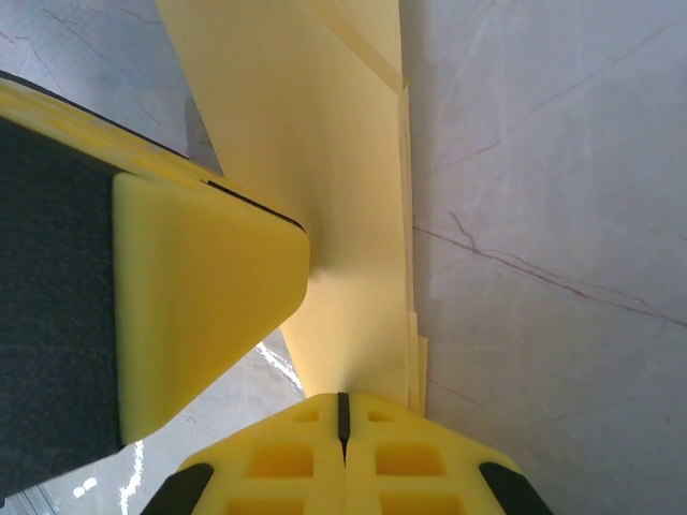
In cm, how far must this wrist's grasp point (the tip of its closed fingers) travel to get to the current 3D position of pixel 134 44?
11.1

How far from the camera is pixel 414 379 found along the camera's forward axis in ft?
0.268

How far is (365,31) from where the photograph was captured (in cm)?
7.3

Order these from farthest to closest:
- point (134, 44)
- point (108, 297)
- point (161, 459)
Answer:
point (161, 459) → point (134, 44) → point (108, 297)

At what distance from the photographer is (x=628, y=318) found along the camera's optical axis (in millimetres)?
61

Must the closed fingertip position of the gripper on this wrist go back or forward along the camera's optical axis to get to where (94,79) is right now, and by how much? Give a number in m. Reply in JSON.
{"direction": "forward", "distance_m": 0.034}

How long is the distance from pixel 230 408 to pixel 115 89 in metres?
0.099

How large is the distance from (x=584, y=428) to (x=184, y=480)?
62 mm

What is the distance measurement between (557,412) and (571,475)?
11 mm

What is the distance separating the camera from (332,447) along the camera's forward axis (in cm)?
6.7

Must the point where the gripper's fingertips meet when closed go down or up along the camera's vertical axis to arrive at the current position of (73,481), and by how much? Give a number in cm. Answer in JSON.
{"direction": "down", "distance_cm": 7.8}

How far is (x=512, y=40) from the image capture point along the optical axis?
62 mm

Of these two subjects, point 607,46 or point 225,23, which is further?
point 225,23

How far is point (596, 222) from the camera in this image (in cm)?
6.1

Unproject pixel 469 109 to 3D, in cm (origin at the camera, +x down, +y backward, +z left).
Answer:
(-2.4, -6.8, -2.1)

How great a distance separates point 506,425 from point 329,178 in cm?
5.6

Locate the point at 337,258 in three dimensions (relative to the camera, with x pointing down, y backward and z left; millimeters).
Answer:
(0, -84, 0)

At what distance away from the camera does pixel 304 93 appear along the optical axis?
0.082 meters

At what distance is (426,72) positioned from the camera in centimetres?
7.1

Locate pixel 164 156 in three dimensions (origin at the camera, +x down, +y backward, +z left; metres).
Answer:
(-0.018, -0.074, 0.030)

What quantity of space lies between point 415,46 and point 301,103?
0.079 ft

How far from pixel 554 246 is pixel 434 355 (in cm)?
3.0

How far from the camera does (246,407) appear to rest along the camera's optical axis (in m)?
0.117

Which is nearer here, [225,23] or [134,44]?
[225,23]

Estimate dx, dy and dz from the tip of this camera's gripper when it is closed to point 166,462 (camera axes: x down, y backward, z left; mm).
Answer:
(38, -58, 63)

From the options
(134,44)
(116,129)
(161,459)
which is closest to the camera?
(116,129)

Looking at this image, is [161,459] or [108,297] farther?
[161,459]
